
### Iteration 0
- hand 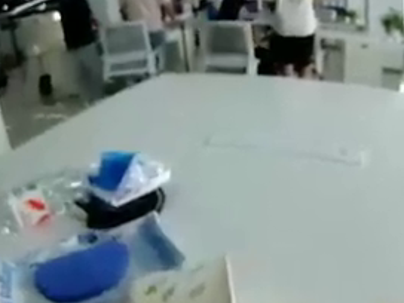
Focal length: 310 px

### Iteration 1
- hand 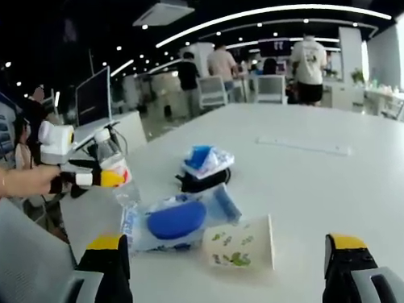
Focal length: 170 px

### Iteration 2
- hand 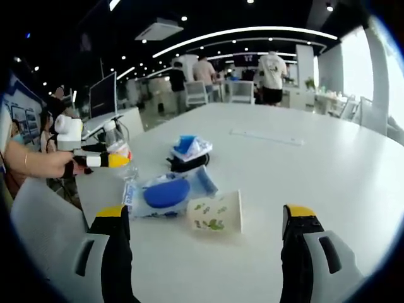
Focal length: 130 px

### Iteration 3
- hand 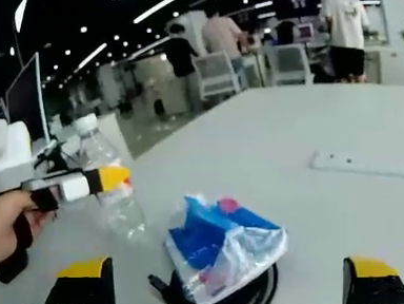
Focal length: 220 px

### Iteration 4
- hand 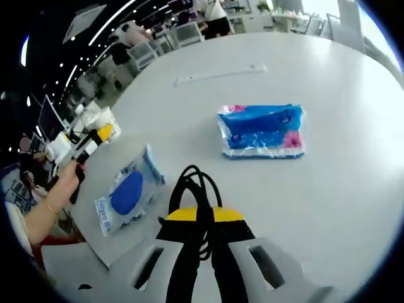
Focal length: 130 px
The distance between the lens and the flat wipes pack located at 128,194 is twenty-two centimetres.
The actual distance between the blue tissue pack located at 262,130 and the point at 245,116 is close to four centimetres.
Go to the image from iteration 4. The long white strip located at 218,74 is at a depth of thirty-six centimetres.
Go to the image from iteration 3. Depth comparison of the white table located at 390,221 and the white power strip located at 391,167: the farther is the white power strip.
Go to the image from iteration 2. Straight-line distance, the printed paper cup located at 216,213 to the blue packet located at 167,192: fourteen centimetres.
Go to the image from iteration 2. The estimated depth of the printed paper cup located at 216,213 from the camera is seventeen centimetres.
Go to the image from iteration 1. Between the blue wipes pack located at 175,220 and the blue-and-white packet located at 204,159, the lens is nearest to the blue wipes pack.
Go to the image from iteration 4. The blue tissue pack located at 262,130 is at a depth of twenty centimetres.
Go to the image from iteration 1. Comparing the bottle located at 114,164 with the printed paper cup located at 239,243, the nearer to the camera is the printed paper cup.
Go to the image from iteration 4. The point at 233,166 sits twenty centimetres from the camera.
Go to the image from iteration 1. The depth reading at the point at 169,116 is four hundred ninety-nine centimetres.
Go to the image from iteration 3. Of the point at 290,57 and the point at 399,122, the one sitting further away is the point at 290,57.
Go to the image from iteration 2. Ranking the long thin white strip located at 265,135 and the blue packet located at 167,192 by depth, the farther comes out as the long thin white strip.
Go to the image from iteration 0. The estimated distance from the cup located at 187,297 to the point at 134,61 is two hundred seventy-eight centimetres.
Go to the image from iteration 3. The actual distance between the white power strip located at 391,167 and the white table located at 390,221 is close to twelve centimetres.
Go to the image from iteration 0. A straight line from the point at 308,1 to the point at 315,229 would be two hundred fifty-three centimetres long.
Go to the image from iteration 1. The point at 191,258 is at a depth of twenty-one centimetres.
